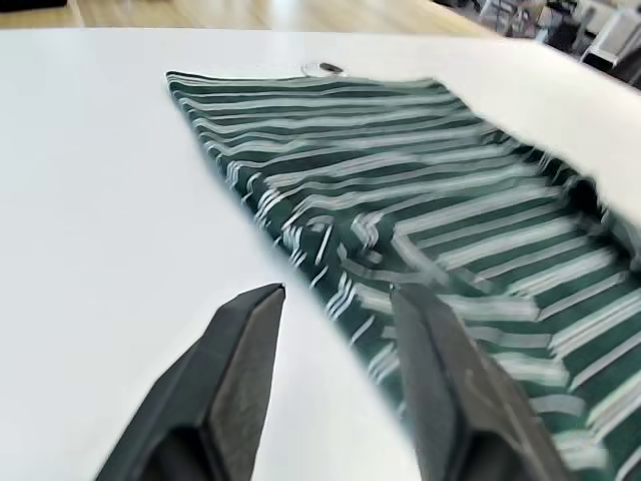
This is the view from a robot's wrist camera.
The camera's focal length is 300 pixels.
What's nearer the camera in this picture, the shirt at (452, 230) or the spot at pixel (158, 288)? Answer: the spot at pixel (158, 288)
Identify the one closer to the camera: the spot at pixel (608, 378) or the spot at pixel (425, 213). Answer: the spot at pixel (608, 378)
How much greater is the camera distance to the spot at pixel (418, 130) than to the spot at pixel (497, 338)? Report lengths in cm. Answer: 14.2 centimetres
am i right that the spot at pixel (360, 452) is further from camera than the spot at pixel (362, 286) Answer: no
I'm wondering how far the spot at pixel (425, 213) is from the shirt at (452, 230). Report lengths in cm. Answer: 2.4 centimetres
